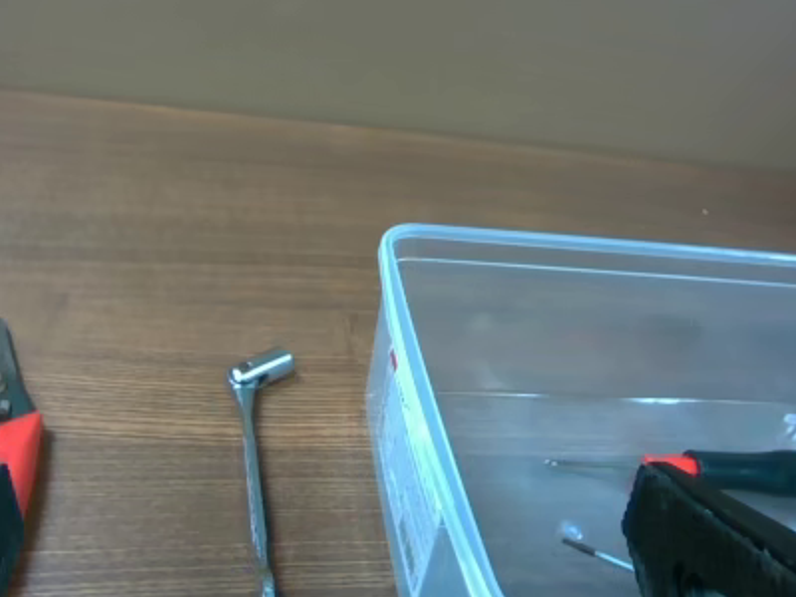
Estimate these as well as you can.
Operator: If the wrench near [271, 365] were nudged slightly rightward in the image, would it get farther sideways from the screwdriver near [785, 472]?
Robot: no
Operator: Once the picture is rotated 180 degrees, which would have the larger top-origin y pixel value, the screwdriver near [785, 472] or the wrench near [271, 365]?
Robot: the wrench
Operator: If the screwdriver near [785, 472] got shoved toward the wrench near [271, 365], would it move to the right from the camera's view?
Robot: no
